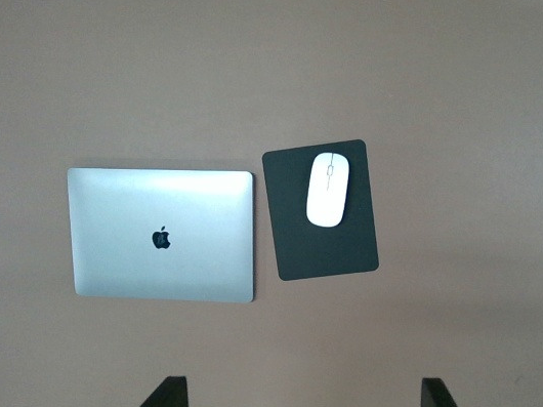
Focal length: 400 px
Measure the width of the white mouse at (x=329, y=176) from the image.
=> That'd be about 58 millimeters.
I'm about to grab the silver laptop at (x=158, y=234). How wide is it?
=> I'd put it at 210 millimeters.
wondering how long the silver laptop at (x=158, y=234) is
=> around 304 millimeters
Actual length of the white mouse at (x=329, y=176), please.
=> Around 114 millimeters long.
